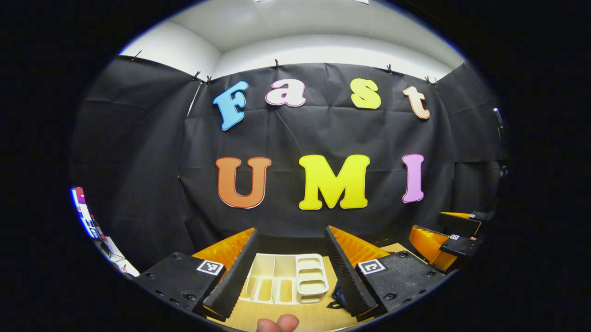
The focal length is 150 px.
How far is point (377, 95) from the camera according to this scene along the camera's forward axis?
0.417m

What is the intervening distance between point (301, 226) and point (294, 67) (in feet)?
2.255

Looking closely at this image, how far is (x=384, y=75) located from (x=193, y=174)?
938 millimetres

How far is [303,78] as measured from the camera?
0.457m

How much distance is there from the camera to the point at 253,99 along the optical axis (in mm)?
482

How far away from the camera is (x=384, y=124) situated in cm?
41.5

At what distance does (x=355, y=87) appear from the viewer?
16.83 inches

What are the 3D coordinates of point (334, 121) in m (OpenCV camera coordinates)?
(0.129, -0.169, 0.440)

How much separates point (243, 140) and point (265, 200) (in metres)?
0.250

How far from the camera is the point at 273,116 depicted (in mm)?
475

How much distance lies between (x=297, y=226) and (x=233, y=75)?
754mm

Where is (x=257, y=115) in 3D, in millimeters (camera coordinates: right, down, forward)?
(-134, -216, 483)

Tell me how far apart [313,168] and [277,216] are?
21.5 centimetres

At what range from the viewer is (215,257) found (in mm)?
76

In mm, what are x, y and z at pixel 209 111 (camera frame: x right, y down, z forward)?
(-359, -270, 502)

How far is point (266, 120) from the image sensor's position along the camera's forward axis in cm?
48.0

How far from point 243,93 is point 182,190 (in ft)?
1.797

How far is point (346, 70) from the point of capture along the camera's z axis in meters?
0.434
